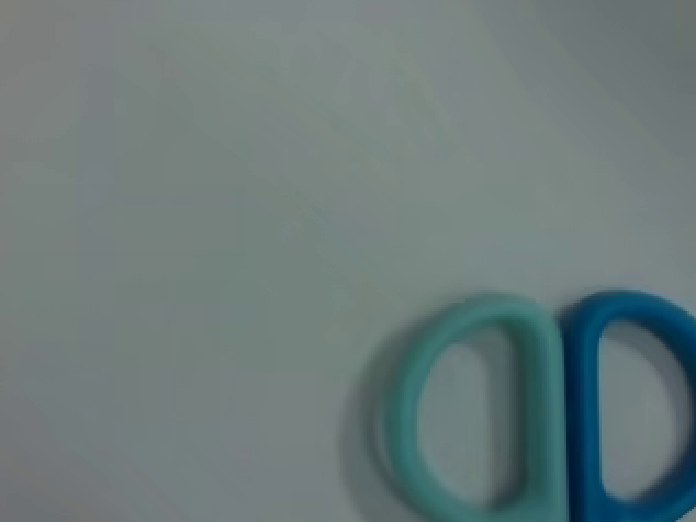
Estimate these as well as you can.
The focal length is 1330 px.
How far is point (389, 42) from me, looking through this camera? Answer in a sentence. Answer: From the viewpoint of this photo, point (389, 42) is 20.0 centimeters away.
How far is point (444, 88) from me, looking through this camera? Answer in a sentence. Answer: From the viewpoint of this photo, point (444, 88) is 20.2 centimeters away.
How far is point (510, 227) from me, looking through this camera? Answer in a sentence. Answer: From the viewpoint of this photo, point (510, 227) is 20.4 centimeters away.
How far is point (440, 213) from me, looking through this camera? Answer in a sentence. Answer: From the viewpoint of this photo, point (440, 213) is 20.1 centimeters away.
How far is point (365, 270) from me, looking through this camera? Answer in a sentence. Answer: From the viewpoint of this photo, point (365, 270) is 19.8 centimeters away.
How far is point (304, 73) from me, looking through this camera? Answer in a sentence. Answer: From the viewpoint of this photo, point (304, 73) is 19.6 centimeters away.
